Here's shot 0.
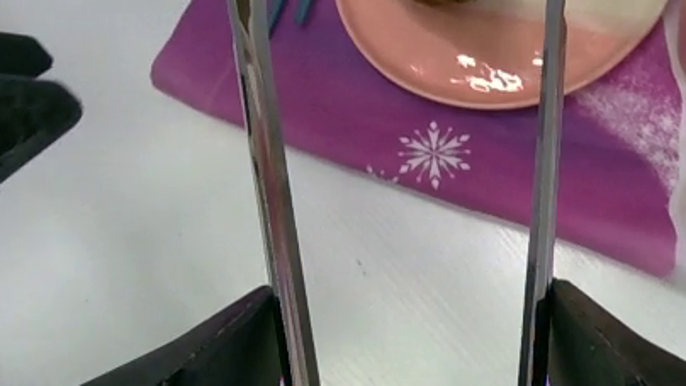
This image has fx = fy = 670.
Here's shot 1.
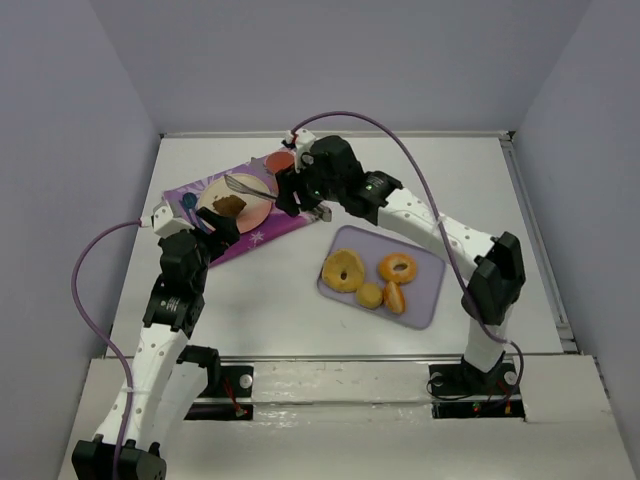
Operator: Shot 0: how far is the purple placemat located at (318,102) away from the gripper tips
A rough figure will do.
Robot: roughly 28 cm
